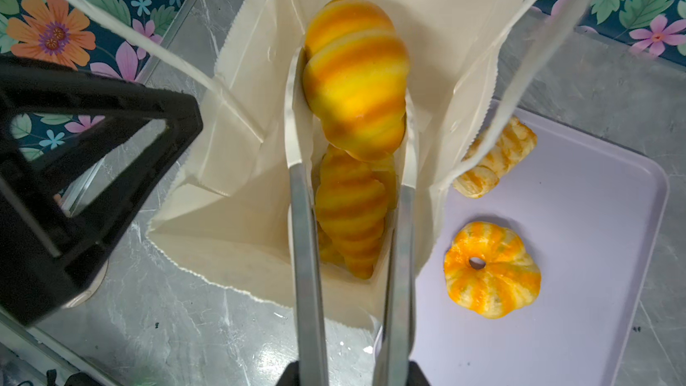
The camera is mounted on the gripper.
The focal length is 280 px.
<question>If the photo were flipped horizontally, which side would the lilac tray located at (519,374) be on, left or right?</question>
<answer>left</answer>
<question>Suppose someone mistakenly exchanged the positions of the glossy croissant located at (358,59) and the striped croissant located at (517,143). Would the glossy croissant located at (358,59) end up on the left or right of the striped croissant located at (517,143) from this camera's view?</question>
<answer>right</answer>
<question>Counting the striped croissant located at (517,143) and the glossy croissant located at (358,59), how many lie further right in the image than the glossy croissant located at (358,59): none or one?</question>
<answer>one</answer>
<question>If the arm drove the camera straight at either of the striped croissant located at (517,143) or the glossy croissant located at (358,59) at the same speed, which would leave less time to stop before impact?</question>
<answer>the glossy croissant</answer>
